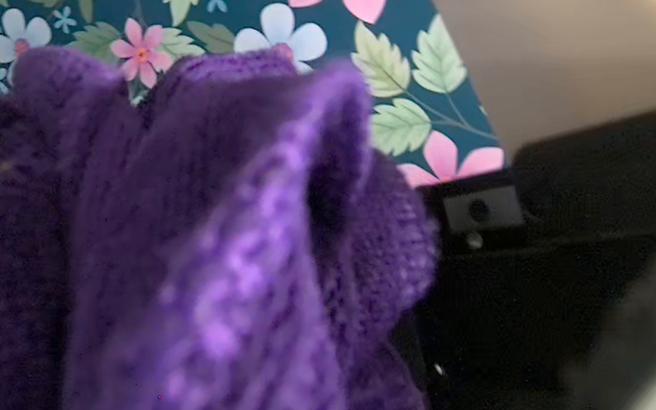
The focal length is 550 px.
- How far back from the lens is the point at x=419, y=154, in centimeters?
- 53.5 cm
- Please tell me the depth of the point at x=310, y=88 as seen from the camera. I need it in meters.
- 0.072 m
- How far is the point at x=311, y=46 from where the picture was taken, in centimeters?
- 51.7 cm
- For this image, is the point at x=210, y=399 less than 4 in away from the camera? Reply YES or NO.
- YES
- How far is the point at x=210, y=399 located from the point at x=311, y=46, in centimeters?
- 48.4 cm
